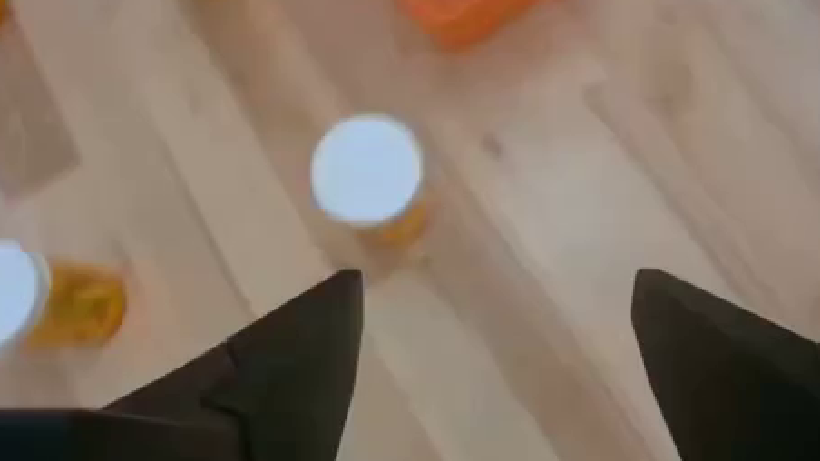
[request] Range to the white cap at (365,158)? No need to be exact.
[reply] 23 centimetres
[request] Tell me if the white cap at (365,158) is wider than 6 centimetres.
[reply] Nope
